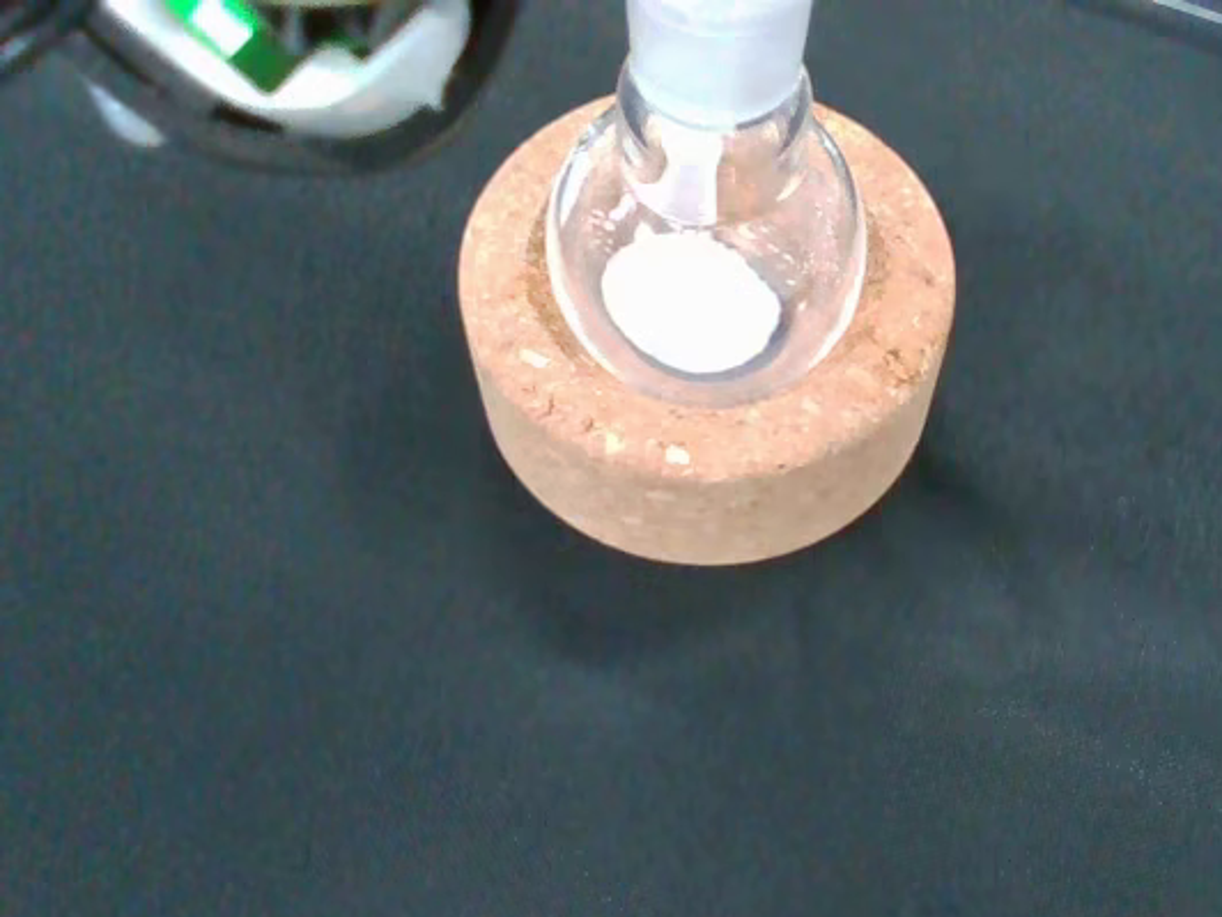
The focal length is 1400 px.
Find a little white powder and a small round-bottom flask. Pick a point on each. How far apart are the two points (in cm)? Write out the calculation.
Little white powder: pixel (681, 293), depth ~ 21.1 cm
Small round-bottom flask: pixel (706, 235), depth ~ 20.4 cm
Difference across the image ~ 0.8 cm
Depth difference = 21.1 - 20.4 = 0.7 cm
Straight-line distance = sqrt(difference across the image**2 + depth difference**2) = sqrt(0.8**2 + 0.7**2) = 1.1 cm
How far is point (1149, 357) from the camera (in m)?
0.26
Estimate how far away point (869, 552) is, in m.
0.23
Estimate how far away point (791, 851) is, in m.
0.21
